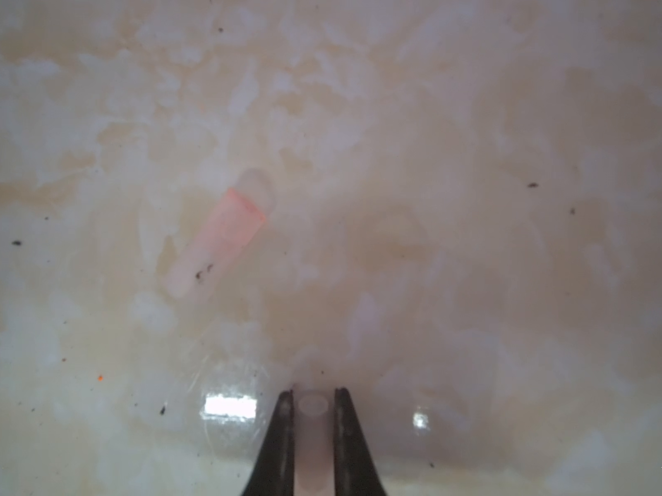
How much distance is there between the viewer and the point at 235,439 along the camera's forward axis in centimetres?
10.0

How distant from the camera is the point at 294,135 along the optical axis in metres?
0.094

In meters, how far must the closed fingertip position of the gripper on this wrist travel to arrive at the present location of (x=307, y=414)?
0.007

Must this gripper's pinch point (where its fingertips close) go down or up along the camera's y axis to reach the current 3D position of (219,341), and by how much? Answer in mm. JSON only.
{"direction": "up", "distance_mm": 19}

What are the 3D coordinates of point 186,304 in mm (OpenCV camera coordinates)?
(-53, 19, 97)

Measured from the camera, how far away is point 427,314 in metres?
0.097

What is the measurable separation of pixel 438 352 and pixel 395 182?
5.6 cm

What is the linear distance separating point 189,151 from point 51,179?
5.4 centimetres

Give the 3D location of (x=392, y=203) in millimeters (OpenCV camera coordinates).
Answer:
(20, -14, 95)

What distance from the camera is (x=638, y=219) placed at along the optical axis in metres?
0.095

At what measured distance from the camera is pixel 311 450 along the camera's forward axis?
0.098 metres

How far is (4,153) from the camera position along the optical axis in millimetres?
95

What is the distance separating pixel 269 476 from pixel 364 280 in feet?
0.188

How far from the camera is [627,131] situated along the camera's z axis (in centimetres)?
9.4

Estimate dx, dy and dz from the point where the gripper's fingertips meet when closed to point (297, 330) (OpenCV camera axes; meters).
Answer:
(-0.004, -0.023, 0.004)

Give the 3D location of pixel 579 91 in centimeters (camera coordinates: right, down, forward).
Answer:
(7.7, -4.6, 9.3)

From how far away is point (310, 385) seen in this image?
3.87 inches

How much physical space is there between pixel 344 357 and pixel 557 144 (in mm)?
95

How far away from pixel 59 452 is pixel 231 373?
0.077 meters

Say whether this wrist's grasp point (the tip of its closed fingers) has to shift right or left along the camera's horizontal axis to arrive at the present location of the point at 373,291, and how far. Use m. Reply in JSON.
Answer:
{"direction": "right", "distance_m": 0.022}

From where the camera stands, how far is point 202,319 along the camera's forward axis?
98 millimetres
